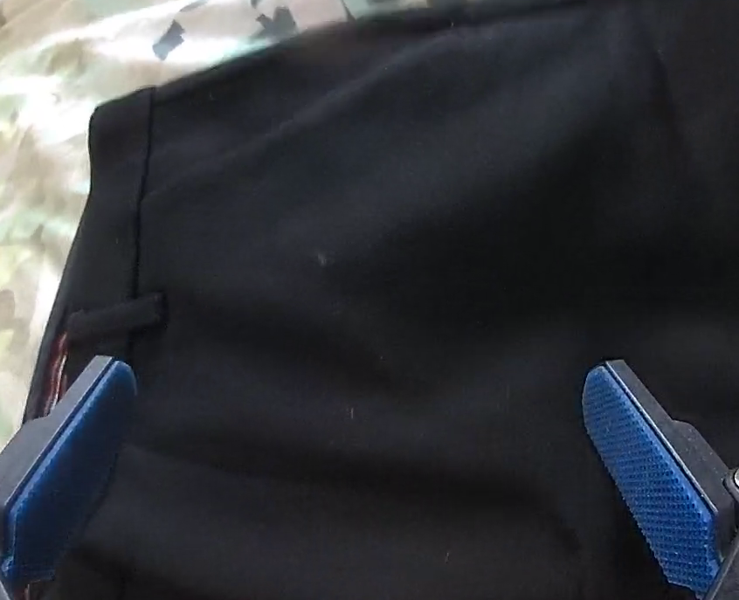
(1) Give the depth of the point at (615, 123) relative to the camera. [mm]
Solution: Close to 143 mm.
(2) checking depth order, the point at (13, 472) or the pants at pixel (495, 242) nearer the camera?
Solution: It's the point at (13, 472).
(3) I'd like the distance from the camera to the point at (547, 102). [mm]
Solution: Its depth is about 152 mm.
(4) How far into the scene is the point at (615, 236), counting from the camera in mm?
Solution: Maybe 132 mm.
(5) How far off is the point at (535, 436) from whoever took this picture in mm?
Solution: 117 mm or so.
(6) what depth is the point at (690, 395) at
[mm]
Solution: The camera is 115 mm from the point at (690, 395).
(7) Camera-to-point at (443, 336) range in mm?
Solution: Roughly 134 mm from the viewpoint.
